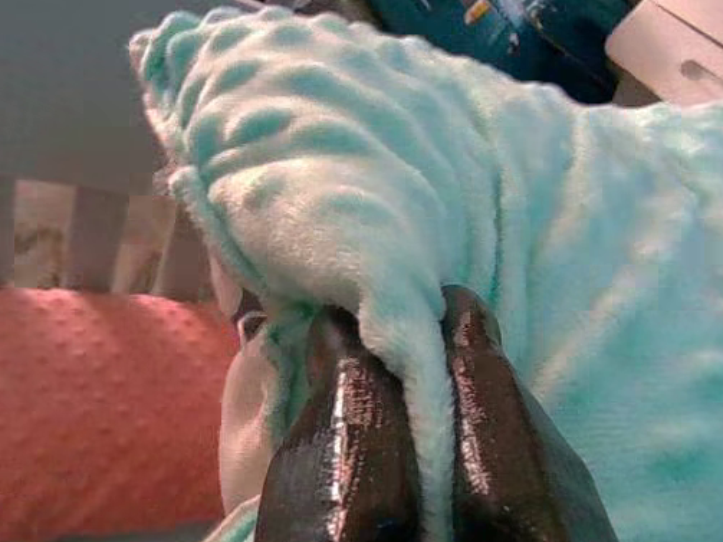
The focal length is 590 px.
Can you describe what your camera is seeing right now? My dark, shiny gripper fingers are pinching a fold of soft, bumpy mint-green fabric, with a dotted coral-pink fabric item to the left and a grey surface behind.
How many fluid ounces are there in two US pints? Two US pints make 32 US fluid ounces.
Is pixel column 427, row 20 set back farther from the camera than the pink cushion at column 30, row 417? yep
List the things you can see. Mint-green plush fabric, dark gripper fingers, dotted coral-pink fabric item, striped strip, grey surface, dark blue item, whitish object
